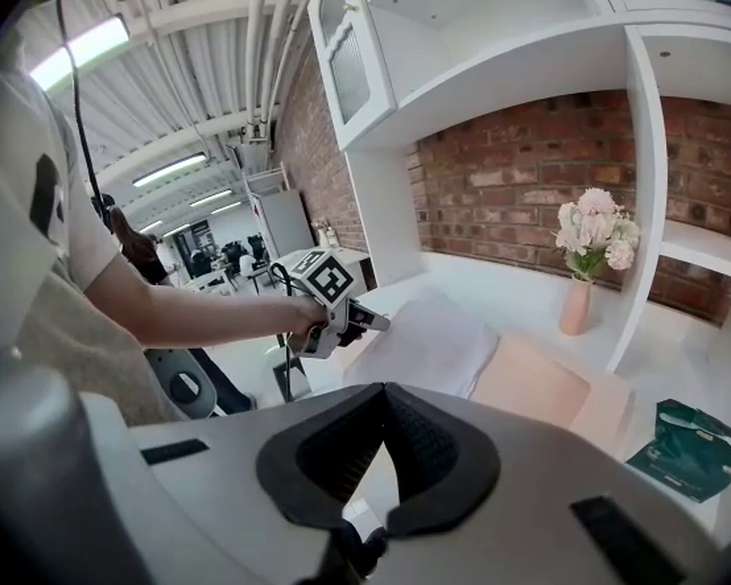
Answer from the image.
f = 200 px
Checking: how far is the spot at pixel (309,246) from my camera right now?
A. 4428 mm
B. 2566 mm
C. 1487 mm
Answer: B
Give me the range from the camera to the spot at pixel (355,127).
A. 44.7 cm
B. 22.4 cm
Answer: A
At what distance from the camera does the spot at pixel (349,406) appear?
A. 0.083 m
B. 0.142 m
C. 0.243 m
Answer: A
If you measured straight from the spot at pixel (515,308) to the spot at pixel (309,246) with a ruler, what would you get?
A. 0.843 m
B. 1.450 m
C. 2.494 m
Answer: C
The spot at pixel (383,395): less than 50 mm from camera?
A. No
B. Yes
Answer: A
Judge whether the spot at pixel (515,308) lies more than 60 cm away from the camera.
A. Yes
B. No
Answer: B
